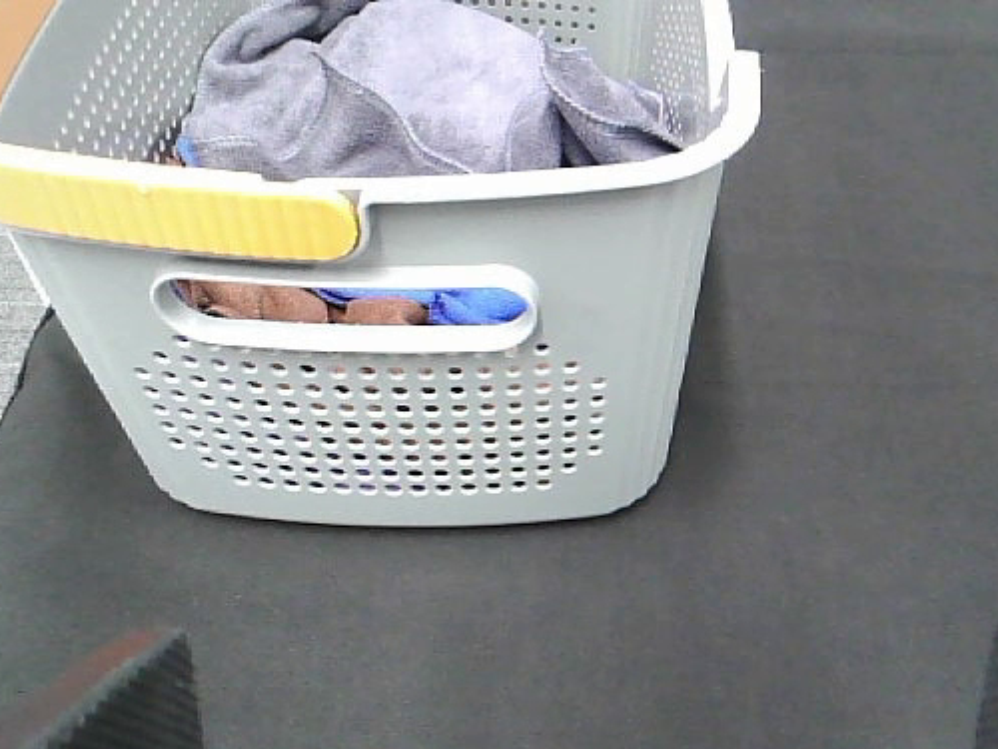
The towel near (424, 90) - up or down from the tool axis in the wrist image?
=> Needs to go up.
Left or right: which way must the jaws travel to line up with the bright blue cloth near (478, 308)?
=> Looks like left.
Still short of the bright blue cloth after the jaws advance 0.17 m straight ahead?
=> yes
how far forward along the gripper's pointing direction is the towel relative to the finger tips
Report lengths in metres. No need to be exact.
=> The towel is 0.43 m ahead.
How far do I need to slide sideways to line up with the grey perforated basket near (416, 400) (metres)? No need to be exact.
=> 0.06 m left.
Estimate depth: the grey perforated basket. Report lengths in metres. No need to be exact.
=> Its depth is about 0.35 m.
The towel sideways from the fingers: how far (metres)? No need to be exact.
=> 0.08 m left or so.
